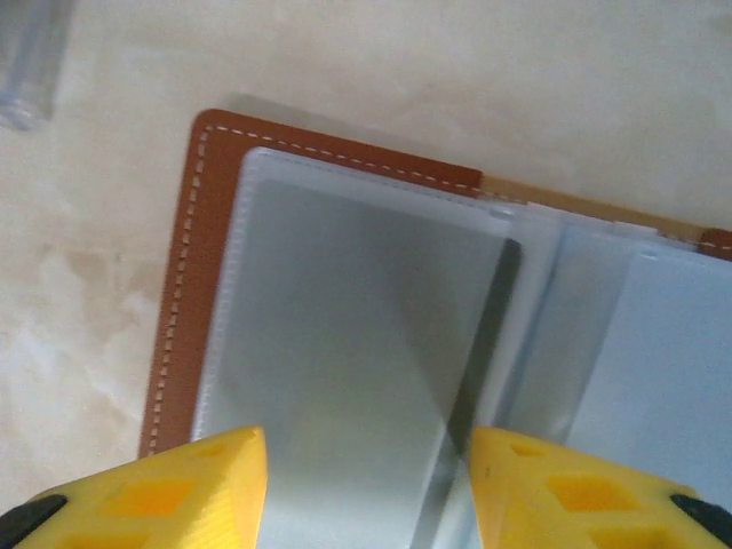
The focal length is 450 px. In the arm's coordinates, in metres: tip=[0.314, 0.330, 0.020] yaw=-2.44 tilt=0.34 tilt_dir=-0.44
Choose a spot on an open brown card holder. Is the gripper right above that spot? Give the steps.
Open brown card holder: pixel (189, 297)
Going straight down, the gripper lands at: (372, 439)
Offset right in the image ≈ -0.039 m
Offset up in the image ≈ 0.031 m
Image right, in the arm's axes = (cos(yaw), sin(yaw)) = (cos(-2.44), sin(-2.44)) = (-0.764, -0.645)
Image up, in the arm's axes = (-sin(yaw), cos(yaw)) = (0.645, -0.764)
Move = offset right * image right + offset up * image up = -0.039 * (-0.764, -0.645) + 0.031 * (0.645, -0.764) = (0.050, 0.001) m
Goal = tip + move = (0.314, 0.330) + (0.050, 0.001) = (0.364, 0.331) m
Length of the move = sqrt(0.050^2 + 0.001^2) = 0.050 m
Lined up (within 0.02 m)? 0.050 >= 0.02, so no
